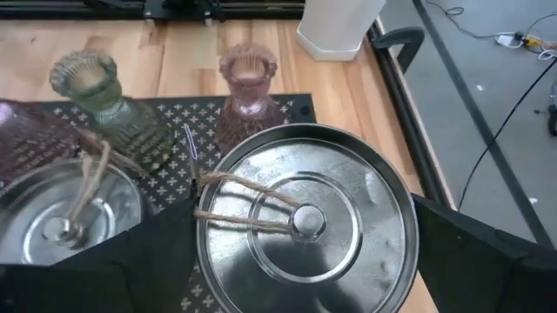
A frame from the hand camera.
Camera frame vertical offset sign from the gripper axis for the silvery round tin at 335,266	Down
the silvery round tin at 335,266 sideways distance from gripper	Right 1 centimetre
